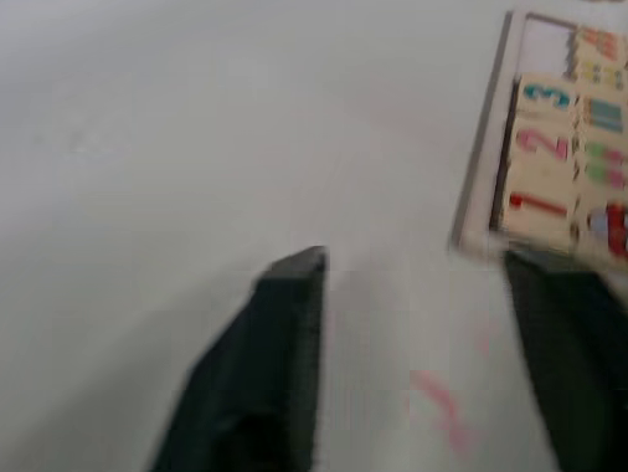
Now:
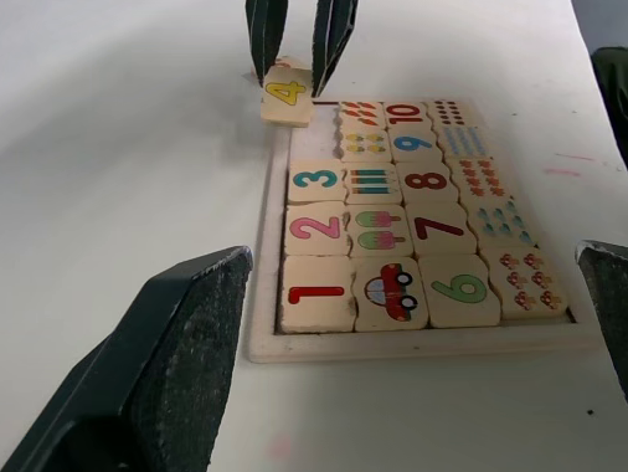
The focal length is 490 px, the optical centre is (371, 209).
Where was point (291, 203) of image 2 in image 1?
[519, 112]
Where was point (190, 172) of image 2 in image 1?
[419, 54]
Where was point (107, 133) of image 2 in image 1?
out of view
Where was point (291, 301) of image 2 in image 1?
[511, 203]
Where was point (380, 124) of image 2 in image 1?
[620, 60]
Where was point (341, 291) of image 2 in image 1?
[564, 211]
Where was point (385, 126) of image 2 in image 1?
[625, 63]
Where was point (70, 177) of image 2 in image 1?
[307, 28]
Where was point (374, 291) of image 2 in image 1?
[597, 223]
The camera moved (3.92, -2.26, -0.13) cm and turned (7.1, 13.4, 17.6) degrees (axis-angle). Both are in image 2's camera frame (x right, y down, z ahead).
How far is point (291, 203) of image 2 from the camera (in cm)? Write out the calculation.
In image 1: (519, 112)
Lens distortion: small
Without the rotation = (519, 112) rotated by (-7.1, -13.4, -17.6) degrees = (375, 155)
Parallax in x = 375 - 291 = 84 px
Pixels from centre = 375 - 371 = 4 px
Depth = (focal length * move right - pixels from centre * move ahead) / parallax = (490 * 3.92 - 4 * (-0.13)) / 84 = (1920.8 - (-0.52)) / 84 = 1921.32 / 84 = 22.9 cm
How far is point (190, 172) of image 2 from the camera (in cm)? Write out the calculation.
In image 1: (419, 54)
Lens distortion: small
Without the rotation = (419, 54) rotated by (-7.1, -13.4, -17.6) degrees = (266, 127)
Parallax in x = 266 - 190 = 76 px
Pixels from centre = 266 - 371 = -105 px
Depth = (focal length * move right - pixels from centre * move ahead) / parallax = (490 * 3.92 - (-105) * (-0.13)) / 76 = (1920.8 - 13.65) / 76 = 1907.15 / 76 = 25.1 cm
